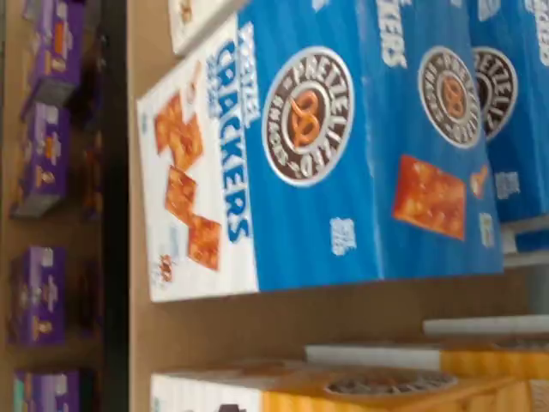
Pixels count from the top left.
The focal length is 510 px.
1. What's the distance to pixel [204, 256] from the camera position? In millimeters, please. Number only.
282
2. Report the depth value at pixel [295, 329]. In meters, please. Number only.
0.41
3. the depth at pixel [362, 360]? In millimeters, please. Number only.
358
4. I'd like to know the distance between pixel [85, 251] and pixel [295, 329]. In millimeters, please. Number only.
669
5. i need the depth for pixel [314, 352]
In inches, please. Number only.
16
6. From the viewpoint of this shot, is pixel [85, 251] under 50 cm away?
no
